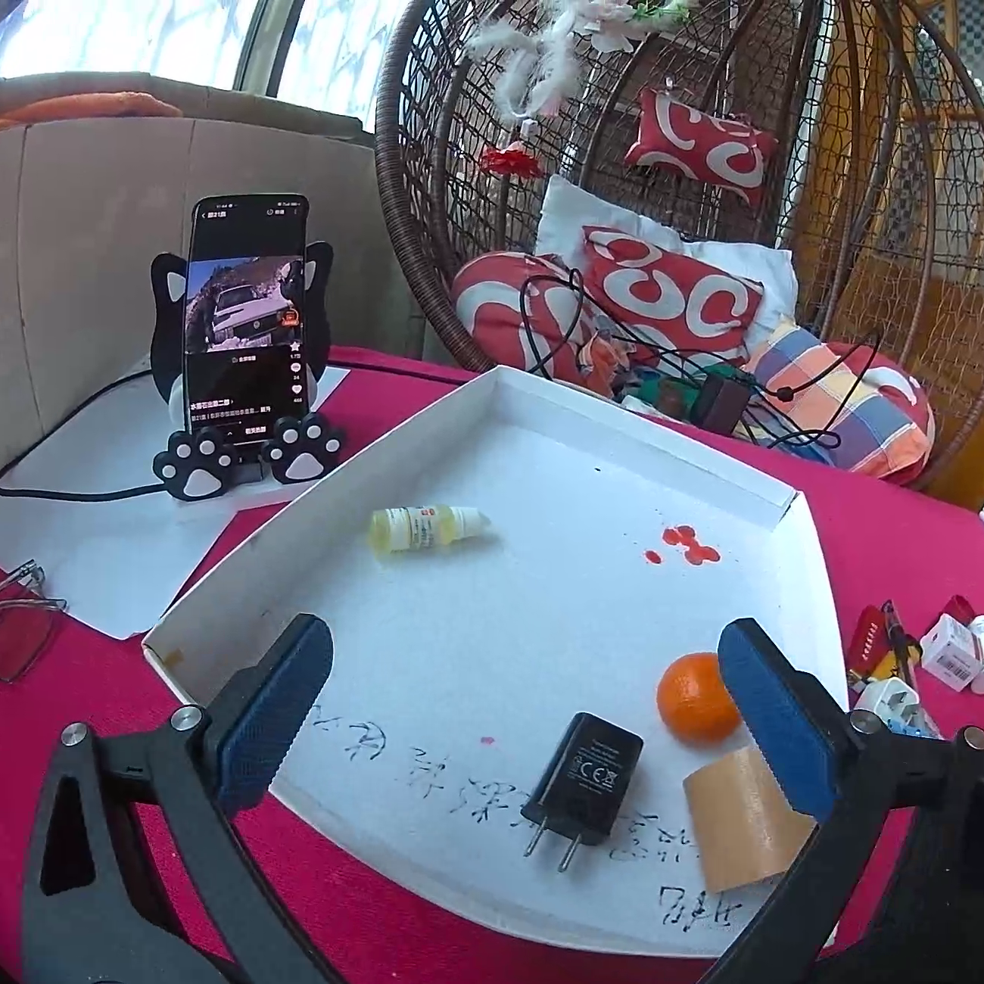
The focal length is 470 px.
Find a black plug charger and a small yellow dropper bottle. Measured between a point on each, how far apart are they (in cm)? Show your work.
Black plug charger: pixel (586, 780), depth: about 13.3 cm
Small yellow dropper bottle: pixel (425, 529), depth: about 21.3 cm
Gap in the image plane: about 10.3 cm
Depth gap = 21.3 - 13.3 = 8.0 cm
Straight-line distance = sqrt(gap in the image plane^2 + depth gap^2) = sqrt(10.3^2 + 8.0^2) = 13.0 cm
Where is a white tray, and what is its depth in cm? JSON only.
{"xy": [796, 515], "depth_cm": 29.1}
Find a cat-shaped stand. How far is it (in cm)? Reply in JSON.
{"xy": [167, 331], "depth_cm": 20.4}
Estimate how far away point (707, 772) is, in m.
0.14
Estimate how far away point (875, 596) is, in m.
0.28
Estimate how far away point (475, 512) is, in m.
0.23
